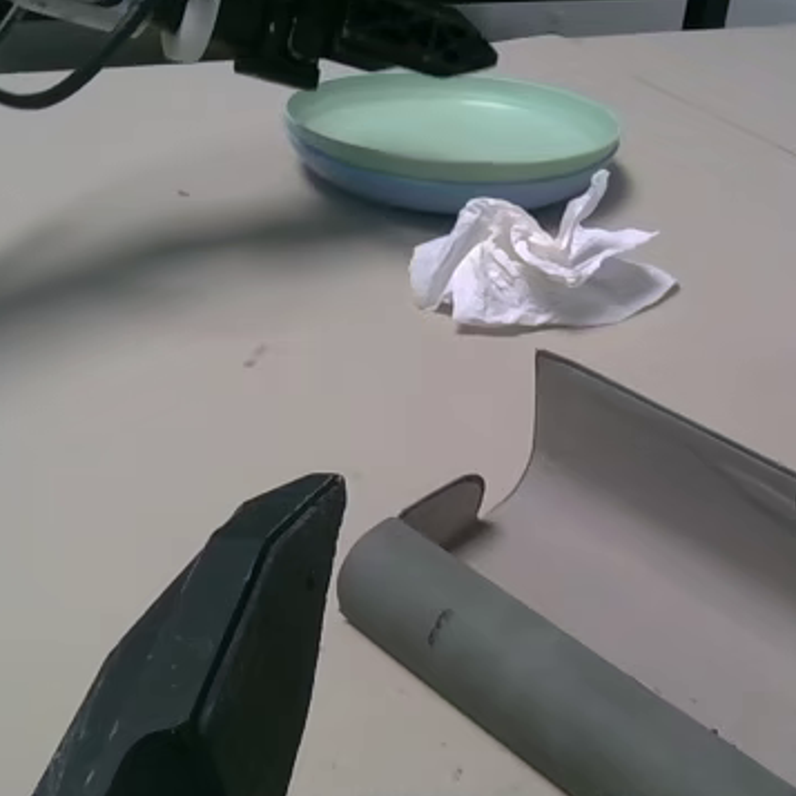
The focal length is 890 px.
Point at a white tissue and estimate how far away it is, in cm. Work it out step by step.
Position in the image: (500, 273)
Edges: (413, 290), (653, 237)
Span in the image = sqrt((653 - 413)^2 + (290 - 237)^2) = 246 px
Physical span ≈ 10.8 cm
Distance from the camera = focal length * physical span / span in the image = 890 * 10.8 / 246 = 39.1 cm
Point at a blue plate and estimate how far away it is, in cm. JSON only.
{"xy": [440, 197], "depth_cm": 44.0}
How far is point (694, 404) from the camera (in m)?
0.342
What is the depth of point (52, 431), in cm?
29.3
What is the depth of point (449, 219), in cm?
46.1
